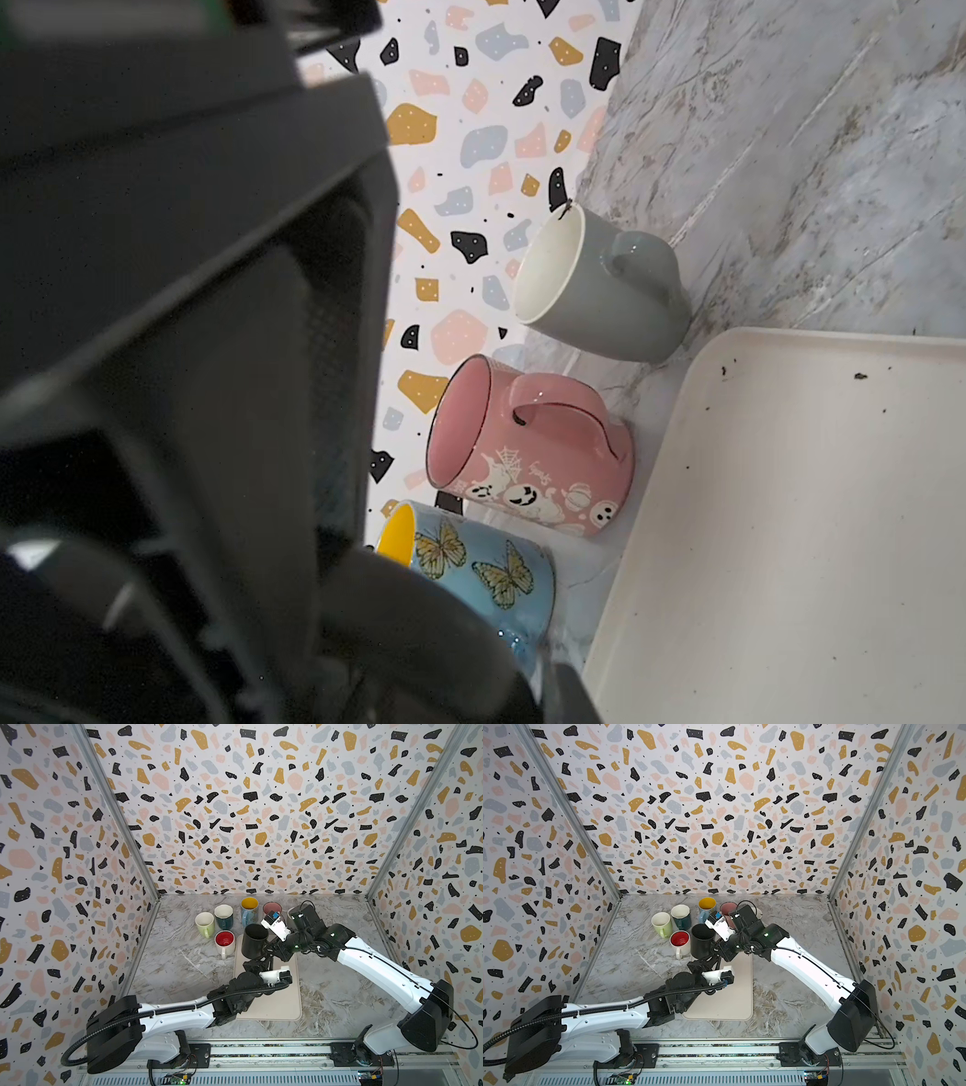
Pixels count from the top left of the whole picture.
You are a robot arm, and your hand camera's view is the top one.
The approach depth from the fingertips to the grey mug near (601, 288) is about 28.7 centimetres.
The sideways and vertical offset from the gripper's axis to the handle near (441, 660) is 0.4 centimetres left and 1.6 centimetres up.
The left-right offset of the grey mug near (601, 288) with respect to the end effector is 8.1 centimetres right.
